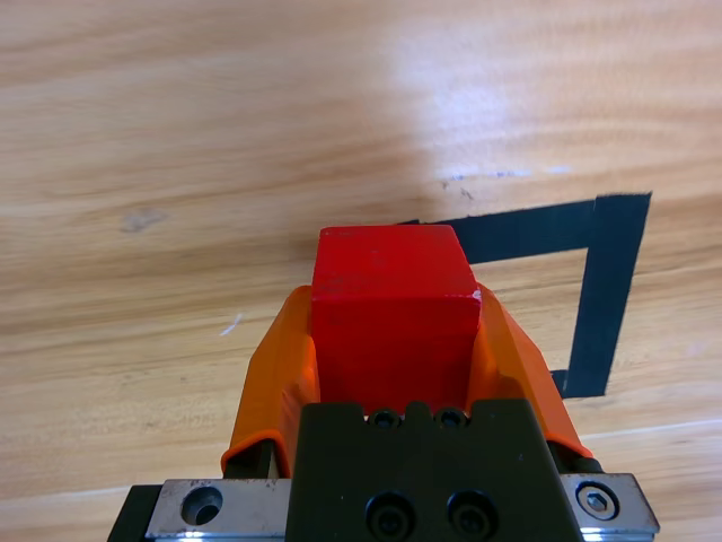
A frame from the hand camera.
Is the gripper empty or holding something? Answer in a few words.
Holding something
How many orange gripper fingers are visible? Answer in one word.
Two
Quick sanity check: the tape square at column 605, row 293 more than 400 mm out from the camera?
nope
I want to know how far the red cube at column 389, row 311 is from the tape square at column 605, row 293. In mm, please. A rough figure will do. Digits only.
115
Compute the depth difference, the spot at column 329, row 185 minus the spot at column 212, row 32. In mm, please. A rough figure will do. Digits only.
25
distance camera the red cube at column 389, row 311
In mm, please. A rough figure will do. Digits only.
108
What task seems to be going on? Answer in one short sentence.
The gripper is moving a red block near a dark tape outline on a wooden surface.
